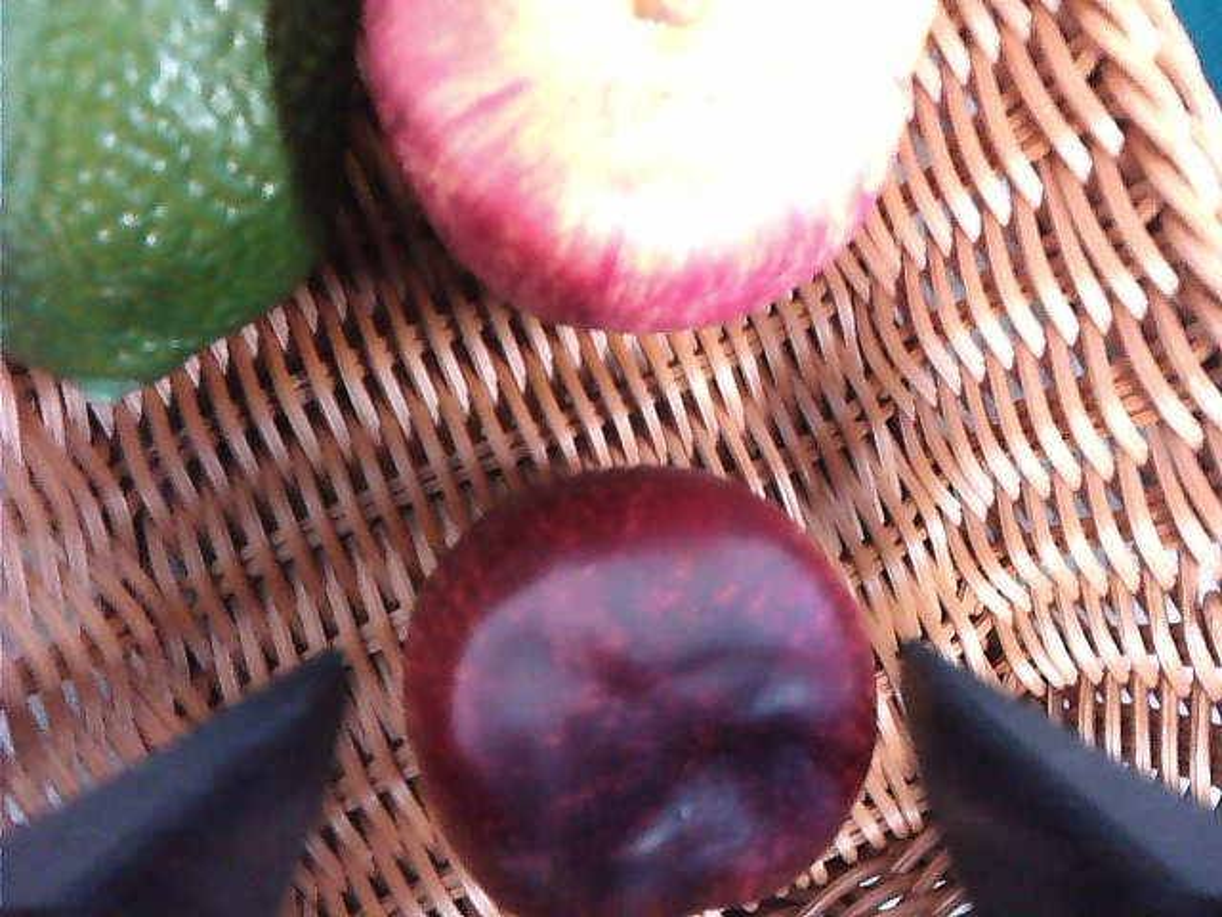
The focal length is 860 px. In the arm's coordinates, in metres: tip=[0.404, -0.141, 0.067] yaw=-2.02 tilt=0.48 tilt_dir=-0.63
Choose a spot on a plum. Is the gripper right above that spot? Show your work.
Plum: at (640, 690)
Spot straight below the gripper: (632, 668)
Offset right in the image ≈ -0.003 m
Offset up in the image ≈ 0.001 m
Image right, in the arm's axes = (cos(yaw), sin(yaw)) = (cos(-2.02), sin(-2.02)) = (-0.434, -0.901)
Image up, in the arm's axes = (-sin(yaw), cos(yaw)) = (0.901, -0.434)
Move = offset right × image right + offset up × image up = -0.003 × (-0.434, -0.901) + 0.001 × (0.901, -0.434) = (0.002, 0.002) m
Goal = tip + move = (0.404, -0.141) + (0.002, 0.002) = (0.406, -0.139) m
Length of the move = √(0.002² + 0.002²) = 0.003 m
Lined up (within 0.02 m)? 0.003 < 0.02, so yes
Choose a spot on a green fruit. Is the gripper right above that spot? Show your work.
Green fruit: at (136, 172)
Spot straight below the gripper: (632, 668)
Offset right in the image ≈ -0.060 m
Offset up in the image ≈ 0.060 m
Image right, in the arm's axes = (cos(yaw), sin(yaw)) = (cos(-2.02), sin(-2.02)) = (-0.434, -0.901)
Image up, in the arm's axes = (-sin(yaw), cos(yaw)) = (0.901, -0.434)
Move = offset right × image right + offset up × image up = -0.060 × (-0.434, -0.901) + 0.060 × (0.901, -0.434) = (0.080, 0.028) m
Goal = tip + move = (0.404, -0.141) + (0.080, 0.028) = (0.484, -0.113) m
Length of the move = √(0.080² + 0.028²) = 0.085 m
Lined up (within 0.02 m)? 0.085 ≥ 0.02, so no
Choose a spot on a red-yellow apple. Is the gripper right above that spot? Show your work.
Red-yellow apple: at (648, 144)
Spot straight below the gripper: (632, 668)
Offset right in the image ≈ -0.002 m
Offset up in the image ≈ 0.059 m
Image right, in the arm's axes = (cos(yaw), sin(yaw)) = (cos(-2.02), sin(-2.02)) = (-0.434, -0.901)
Image up, in the arm's axes = (-sin(yaw), cos(yaw)) = (0.901, -0.434)
Move = offset right × image right + offset up × image up = -0.002 × (-0.434, -0.901) + 0.059 × (0.901, -0.434) = (0.054, -0.024) m
Goal = tip + move = (0.404, -0.141) + (0.054, -0.024) = (0.458, -0.165) m
Length of the move = √(0.054² + (-0.024)²) = 0.059 m
Lined up (within 0.02 m)? 0.059 ≥ 0.02, so no
